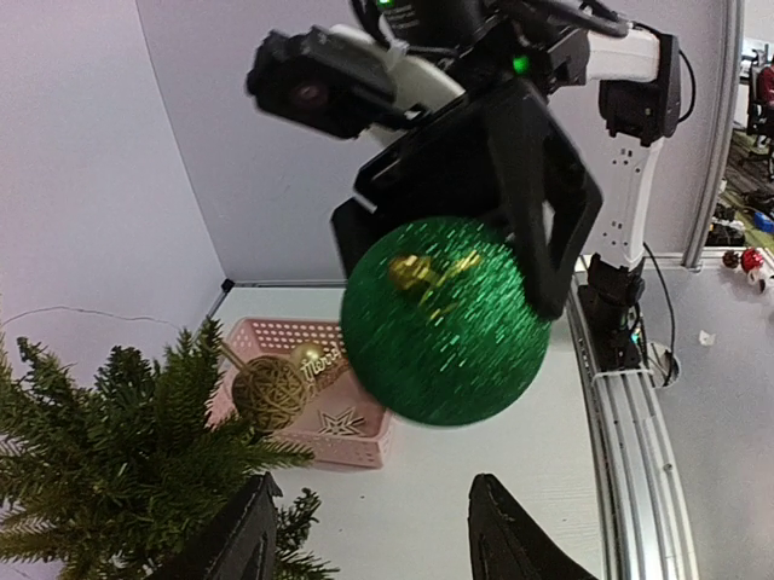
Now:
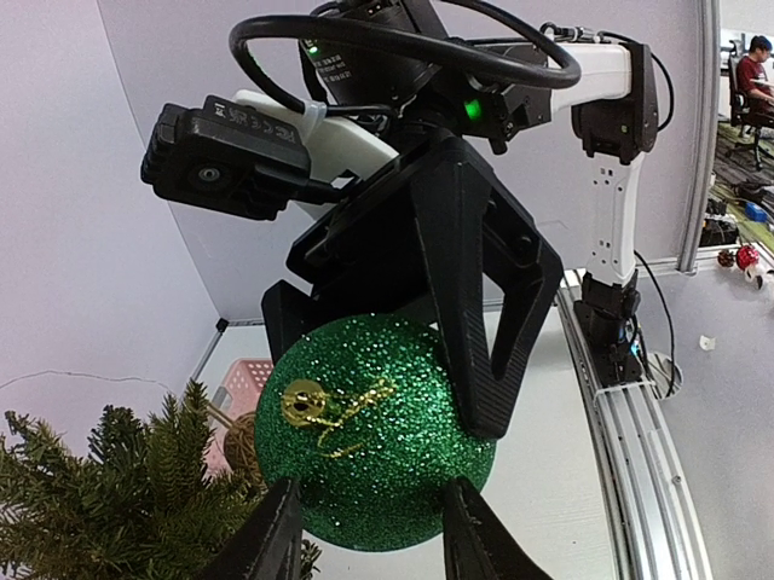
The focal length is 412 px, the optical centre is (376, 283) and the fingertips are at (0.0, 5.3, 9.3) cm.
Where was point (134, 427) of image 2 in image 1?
[142, 367]
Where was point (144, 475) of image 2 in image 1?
[149, 414]
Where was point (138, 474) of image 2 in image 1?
[143, 413]
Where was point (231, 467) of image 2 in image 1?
[238, 408]
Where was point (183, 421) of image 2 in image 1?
[195, 358]
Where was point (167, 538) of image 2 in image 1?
[169, 478]
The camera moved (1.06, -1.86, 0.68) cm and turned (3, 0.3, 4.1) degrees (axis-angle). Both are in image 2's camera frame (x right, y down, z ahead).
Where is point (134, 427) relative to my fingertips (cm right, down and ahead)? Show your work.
Match in image 1: (142, 367)
Lens distortion: too large to triangulate
Depth ≈ 26.9 cm
Right of the camera ≈ -18.7 cm
Down from the camera ≈ 11.2 cm
Offset = (right, down, depth) − fingertips = (-18.7, 11.2, 26.9) − (0.0, 5.3, 9.3) = (-18.7, 5.9, 17.6) cm
Would the fingertips close on that exact spot? no
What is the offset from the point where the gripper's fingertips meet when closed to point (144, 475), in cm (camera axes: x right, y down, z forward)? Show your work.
Match in image 1: (149, 414)
Lens distortion: too large to triangulate
Depth ≈ 23.7 cm
Right of the camera ≈ -16.3 cm
Down from the camera ≈ 13.6 cm
Offset = (right, down, depth) − fingertips = (-16.3, 13.6, 23.7) − (0.0, 5.3, 9.3) = (-16.3, 8.3, 14.4) cm
Would the fingertips close on that exact spot? no
